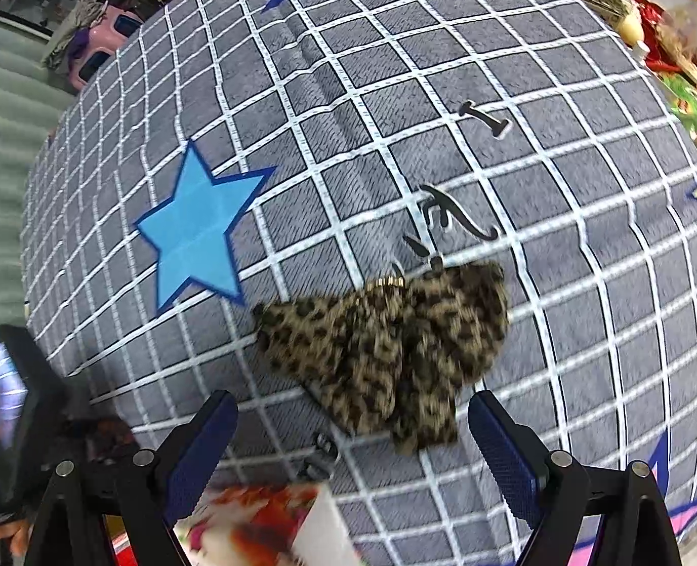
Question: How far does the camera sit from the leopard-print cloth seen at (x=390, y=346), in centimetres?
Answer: approximately 11.9 cm

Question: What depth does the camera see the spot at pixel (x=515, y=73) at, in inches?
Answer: approximately 5.5 in

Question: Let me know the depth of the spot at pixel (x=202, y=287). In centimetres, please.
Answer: approximately 19.0 cm

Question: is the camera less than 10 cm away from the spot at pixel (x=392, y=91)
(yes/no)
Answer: no

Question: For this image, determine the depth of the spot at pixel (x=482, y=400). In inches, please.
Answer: approximately 3.6 in

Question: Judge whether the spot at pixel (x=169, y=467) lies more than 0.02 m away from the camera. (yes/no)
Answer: yes

